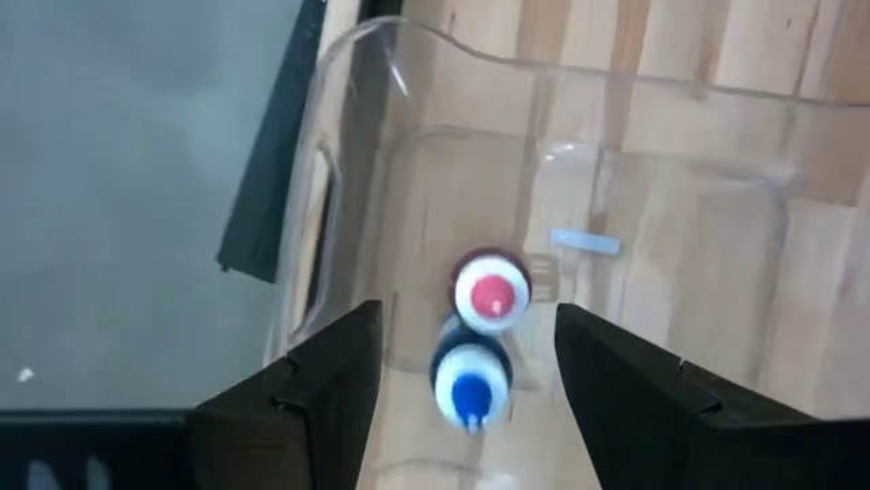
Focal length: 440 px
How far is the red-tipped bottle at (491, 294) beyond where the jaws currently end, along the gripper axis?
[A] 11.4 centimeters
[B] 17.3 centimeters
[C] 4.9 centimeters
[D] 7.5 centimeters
C
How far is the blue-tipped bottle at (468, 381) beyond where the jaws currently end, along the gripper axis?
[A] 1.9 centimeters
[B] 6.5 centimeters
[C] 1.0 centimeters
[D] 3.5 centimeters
D
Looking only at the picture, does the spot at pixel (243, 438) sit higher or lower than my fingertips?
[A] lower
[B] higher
A
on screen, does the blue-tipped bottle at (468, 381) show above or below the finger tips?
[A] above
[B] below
B
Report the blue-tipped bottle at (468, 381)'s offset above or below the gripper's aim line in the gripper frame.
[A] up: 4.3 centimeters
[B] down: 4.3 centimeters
B
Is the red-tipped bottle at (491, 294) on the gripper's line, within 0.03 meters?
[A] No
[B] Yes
B
